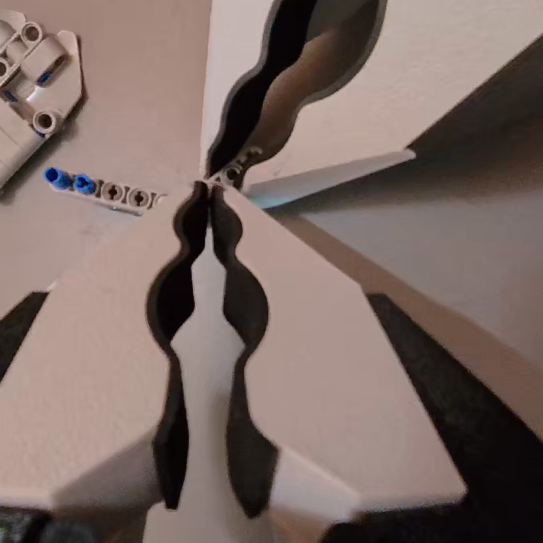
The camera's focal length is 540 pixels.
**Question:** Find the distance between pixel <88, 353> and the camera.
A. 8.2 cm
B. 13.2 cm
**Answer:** A

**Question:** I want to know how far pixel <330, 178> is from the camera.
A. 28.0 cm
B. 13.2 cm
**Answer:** B

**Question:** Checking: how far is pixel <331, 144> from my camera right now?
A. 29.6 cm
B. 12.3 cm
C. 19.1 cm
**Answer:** B

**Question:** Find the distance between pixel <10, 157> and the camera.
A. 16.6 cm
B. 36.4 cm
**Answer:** A

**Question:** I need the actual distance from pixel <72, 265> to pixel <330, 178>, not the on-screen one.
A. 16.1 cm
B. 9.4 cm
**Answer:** B

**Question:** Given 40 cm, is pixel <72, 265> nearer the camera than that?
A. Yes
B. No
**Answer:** A

